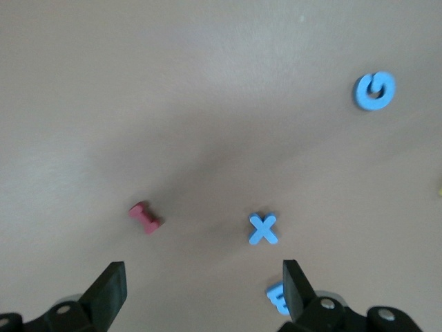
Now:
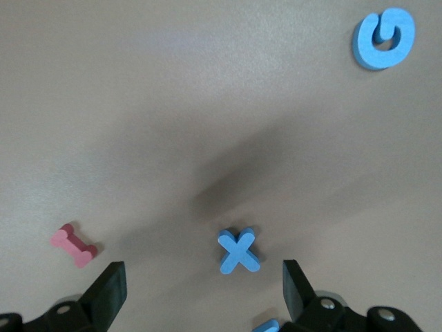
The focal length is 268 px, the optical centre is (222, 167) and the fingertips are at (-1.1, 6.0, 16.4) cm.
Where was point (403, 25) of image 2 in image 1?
[388, 83]
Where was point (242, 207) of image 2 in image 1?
[267, 197]
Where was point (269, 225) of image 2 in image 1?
[287, 212]
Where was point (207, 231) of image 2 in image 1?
[242, 212]
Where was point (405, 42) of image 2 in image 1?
[388, 94]
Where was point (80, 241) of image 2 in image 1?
[150, 215]
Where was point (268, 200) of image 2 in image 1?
[287, 194]
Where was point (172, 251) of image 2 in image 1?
[215, 225]
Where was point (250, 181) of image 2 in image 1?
[275, 180]
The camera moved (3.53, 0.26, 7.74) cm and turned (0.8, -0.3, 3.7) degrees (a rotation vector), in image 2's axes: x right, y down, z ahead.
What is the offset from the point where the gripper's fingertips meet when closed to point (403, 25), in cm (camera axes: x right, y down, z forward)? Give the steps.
Same point in image 1: (388, 83)
Lens distortion: small
With the camera's turn undone = (388, 83) rotated by (-0.8, 0.3, -3.7) degrees = (384, 76)
Disparity in y = 76 - 25 = 51 px
Pixels from centre = 76 - 167 = -91 px
Depth = (focal length * move down - pixels from centre * move ahead) / disparity = (268 * 0.26 - (-91) * 7.74) / 51 = (69.68 - (-704.34)) / 51 = 774.02 / 51 = 15.2 cm
Right of the camera = (x - centre x) * depth / focal length = (403 - 222) * 15.2 / 268 = 10.3 cm
Down from the camera = (y - centre y) * depth / focal length = (25 - 167) * 15.2 / 268 = -8.1 cm
From the fingertips = (right, down, depth) - fingertips = (10.3, -8.1, 15.2) - (-1.1, 6.0, 16.4) = (11.4, -14.1, -1.2) cm
Between the fingers? no
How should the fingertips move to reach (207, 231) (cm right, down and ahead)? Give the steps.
Same point in image 1: (242, 212)
Lens distortion: small
With the camera's turn undone = (242, 212) rotated by (-0.8, 0.3, -3.7) degrees = (246, 214)
Disparity in x = 246 - 207 = 39 px
Pixels from centre = 246 - 222 = 24 px
Depth = (focal length * move right - pixels from centre * move ahead) / disparity = (268 * 3.53 - 24 * 7.74) / 39 = (946.04 - 185.76) / 39 = 760.28 / 39 = 19.5 cm
Right of the camera = (x - centre x) * depth / focal length = (207 - 222) * 19.5 / 268 = -1.1 cm
Down from the camera = (y - centre y) * depth / focal length = (231 - 167) * 19.5 / 268 = 4.7 cm
From the fingertips = (right, down, depth) - fingertips = (-1.1, 4.7, 19.5) - (-1.1, 6.0, 16.4) = (0.0, -1.3, 3.1) cm
Between the fingers? no
